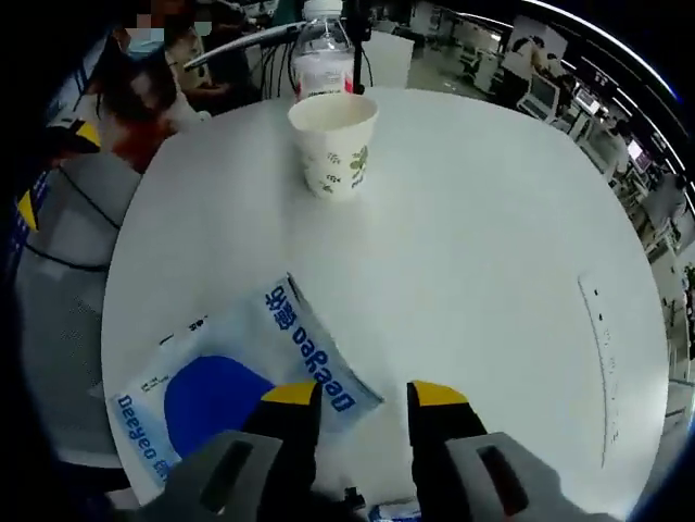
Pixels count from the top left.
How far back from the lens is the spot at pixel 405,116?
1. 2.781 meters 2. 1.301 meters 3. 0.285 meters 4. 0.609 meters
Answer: 3.
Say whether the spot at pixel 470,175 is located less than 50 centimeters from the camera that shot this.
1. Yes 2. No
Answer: 1.
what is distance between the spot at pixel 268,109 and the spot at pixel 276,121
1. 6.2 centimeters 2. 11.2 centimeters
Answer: 1.
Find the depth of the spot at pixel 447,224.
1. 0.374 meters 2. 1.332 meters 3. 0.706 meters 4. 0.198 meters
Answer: 4.
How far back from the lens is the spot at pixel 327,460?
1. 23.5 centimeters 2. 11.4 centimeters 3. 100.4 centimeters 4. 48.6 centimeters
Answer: 2.
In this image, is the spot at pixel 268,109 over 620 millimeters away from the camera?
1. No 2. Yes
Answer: 1.
